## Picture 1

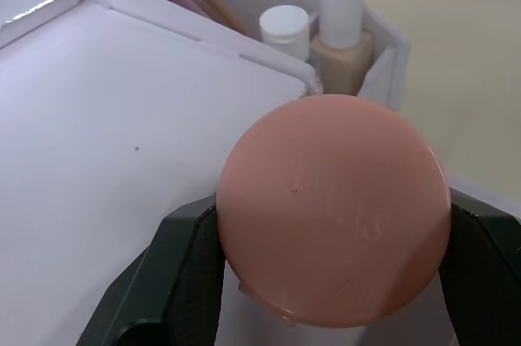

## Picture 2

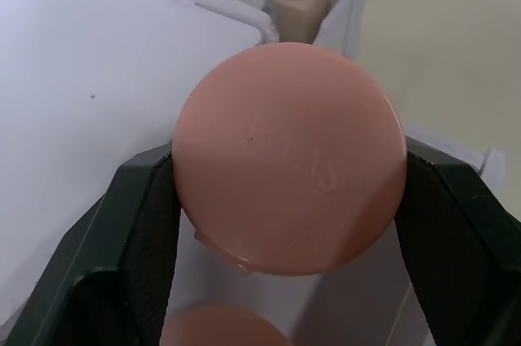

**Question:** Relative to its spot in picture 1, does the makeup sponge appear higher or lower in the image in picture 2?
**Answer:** Higher

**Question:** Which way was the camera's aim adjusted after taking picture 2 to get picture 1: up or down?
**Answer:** Up

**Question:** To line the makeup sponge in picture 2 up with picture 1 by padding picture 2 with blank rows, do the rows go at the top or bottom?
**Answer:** Top

